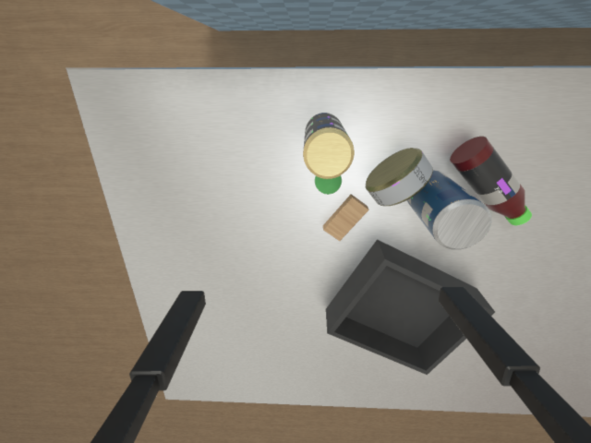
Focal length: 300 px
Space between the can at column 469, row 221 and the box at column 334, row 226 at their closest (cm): 5.8
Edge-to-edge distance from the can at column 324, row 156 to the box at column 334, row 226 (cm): 7.6
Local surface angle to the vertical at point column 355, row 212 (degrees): 90
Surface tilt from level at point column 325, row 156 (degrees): 0
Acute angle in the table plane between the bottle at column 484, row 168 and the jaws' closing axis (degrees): 46
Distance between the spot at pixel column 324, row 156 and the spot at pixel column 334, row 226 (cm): 18.4
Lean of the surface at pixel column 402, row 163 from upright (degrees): 0
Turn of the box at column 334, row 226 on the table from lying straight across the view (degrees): 54
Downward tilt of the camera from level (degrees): 64
